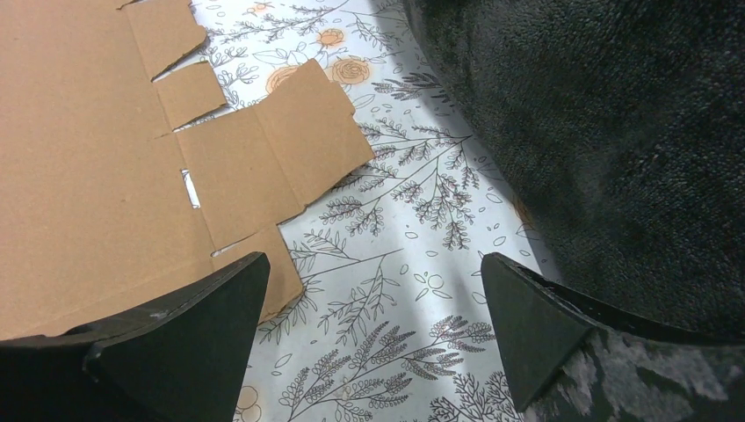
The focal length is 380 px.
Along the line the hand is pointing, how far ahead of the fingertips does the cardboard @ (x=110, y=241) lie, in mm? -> That'd be 37 mm.
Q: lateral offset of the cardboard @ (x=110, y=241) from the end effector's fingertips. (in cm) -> Roughly 14.1 cm to the left for the cardboard @ (x=110, y=241).
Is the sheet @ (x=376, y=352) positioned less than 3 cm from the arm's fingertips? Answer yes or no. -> no
